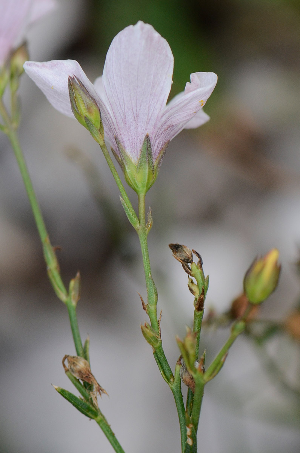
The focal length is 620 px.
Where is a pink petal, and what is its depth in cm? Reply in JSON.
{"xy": [137, 83], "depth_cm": 6.7}
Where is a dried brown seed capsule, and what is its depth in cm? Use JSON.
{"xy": [83, 374], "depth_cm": 7.1}
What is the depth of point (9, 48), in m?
0.083
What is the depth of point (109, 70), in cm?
6.6
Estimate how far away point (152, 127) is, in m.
0.070
